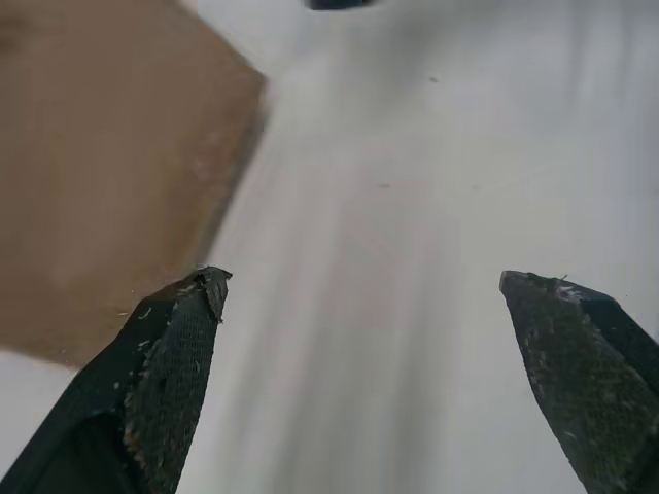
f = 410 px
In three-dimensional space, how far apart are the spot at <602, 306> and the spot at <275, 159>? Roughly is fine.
0.24 m

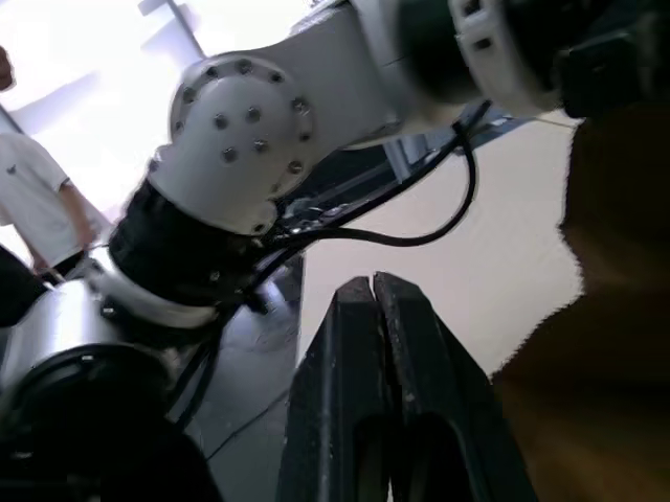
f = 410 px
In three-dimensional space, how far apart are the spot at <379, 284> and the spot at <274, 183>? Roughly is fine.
0.09 m

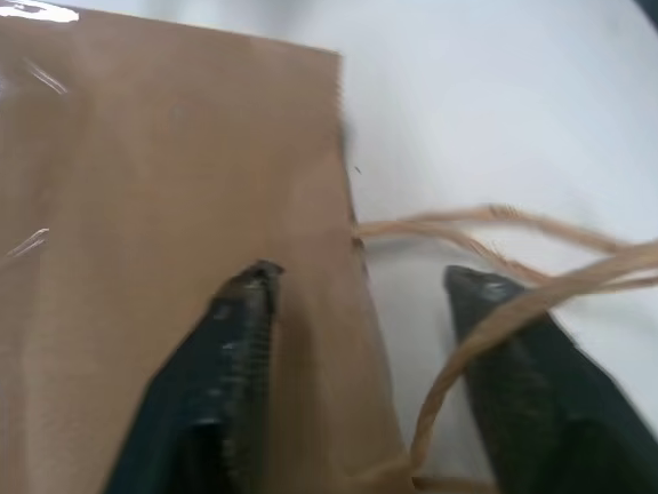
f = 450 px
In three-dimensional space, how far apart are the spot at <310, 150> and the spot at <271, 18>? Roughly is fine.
0.11 m

